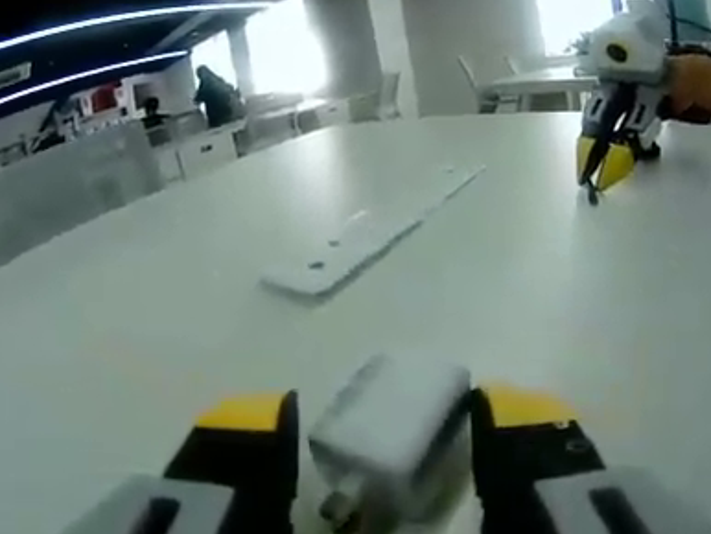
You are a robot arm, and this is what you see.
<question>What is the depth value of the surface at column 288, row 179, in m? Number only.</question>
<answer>0.563</answer>
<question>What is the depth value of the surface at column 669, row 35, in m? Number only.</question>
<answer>0.229</answer>
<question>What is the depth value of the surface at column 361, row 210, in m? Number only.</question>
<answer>0.367</answer>
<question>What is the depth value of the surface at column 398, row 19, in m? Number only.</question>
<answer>4.003</answer>
